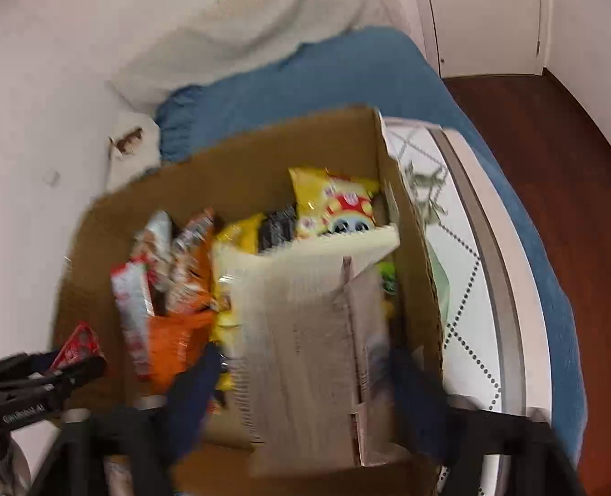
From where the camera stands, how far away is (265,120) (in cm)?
99.1

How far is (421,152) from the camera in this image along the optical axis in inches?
11.19

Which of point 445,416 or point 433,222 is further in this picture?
point 433,222

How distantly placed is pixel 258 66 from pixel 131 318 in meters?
1.392

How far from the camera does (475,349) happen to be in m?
0.176

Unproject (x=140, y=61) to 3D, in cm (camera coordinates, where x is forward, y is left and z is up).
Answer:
(111.0, 91.6, 108.0)

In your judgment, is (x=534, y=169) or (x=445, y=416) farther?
(x=534, y=169)

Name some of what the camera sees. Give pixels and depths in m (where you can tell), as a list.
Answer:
- red packet (81, 345)
- pale crinkled packet (308, 350)
- blue bedsheet (330, 82): 0.951 m

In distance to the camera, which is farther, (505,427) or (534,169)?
(534,169)

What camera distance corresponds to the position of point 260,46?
1.150m

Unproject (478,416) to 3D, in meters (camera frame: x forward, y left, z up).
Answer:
(0.061, -0.053, -0.050)

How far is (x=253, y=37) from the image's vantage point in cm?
110.5

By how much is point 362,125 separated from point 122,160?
4.417 ft

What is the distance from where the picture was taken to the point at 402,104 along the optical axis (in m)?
0.784

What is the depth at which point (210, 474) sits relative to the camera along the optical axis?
0.132 meters

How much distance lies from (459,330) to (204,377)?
188mm

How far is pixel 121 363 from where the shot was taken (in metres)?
0.277

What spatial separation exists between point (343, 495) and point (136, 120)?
1.648m
